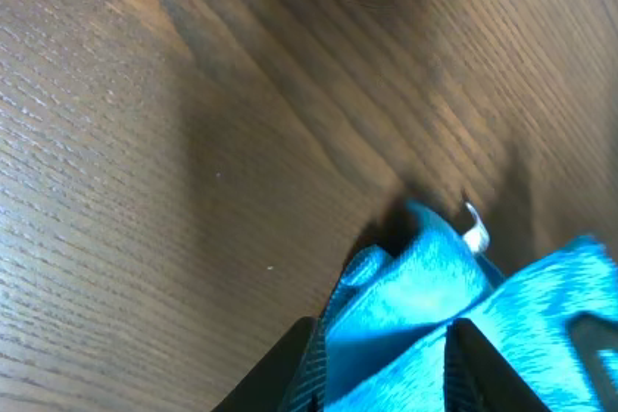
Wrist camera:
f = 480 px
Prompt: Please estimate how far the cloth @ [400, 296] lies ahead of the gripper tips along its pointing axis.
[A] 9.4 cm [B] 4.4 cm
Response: A

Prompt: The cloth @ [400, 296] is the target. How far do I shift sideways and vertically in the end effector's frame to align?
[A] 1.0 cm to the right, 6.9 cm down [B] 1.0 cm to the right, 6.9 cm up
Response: A

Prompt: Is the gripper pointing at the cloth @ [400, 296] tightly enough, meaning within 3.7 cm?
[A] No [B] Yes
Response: A

